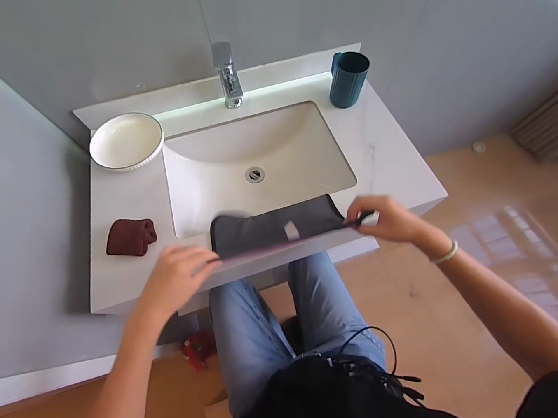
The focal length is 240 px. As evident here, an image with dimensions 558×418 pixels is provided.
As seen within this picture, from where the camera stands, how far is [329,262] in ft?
2.543

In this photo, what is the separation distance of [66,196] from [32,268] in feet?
0.627

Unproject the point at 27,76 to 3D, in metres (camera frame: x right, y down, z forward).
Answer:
(-0.554, -0.292, 0.528)

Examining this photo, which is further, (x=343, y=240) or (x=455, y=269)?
(x=343, y=240)

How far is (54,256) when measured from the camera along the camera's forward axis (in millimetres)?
531

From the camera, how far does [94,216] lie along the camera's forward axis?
22.09 inches

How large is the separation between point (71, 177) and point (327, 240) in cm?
75.8

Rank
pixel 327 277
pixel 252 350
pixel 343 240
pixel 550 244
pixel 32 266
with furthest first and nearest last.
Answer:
pixel 550 244, pixel 343 240, pixel 327 277, pixel 252 350, pixel 32 266

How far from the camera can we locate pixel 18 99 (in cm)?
52.4

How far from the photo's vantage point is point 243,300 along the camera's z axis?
29.30 inches

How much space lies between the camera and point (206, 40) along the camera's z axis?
0.553 meters

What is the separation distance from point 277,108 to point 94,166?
508 mm

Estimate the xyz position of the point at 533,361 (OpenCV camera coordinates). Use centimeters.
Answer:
(35.3, 21.1, 33.3)

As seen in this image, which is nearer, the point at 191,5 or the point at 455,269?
the point at 455,269

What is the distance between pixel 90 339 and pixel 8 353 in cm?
16.0

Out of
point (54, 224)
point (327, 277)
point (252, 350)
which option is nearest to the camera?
point (54, 224)

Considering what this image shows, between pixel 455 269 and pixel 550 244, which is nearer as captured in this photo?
pixel 455 269

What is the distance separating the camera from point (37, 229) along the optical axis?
1.655 ft

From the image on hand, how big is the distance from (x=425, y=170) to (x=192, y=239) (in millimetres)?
572

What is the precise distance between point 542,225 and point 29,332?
9.183 feet

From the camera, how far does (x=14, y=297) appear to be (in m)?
0.436

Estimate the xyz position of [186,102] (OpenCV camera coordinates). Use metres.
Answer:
(-0.265, -0.308, 0.690)

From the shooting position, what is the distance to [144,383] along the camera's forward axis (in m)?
0.344
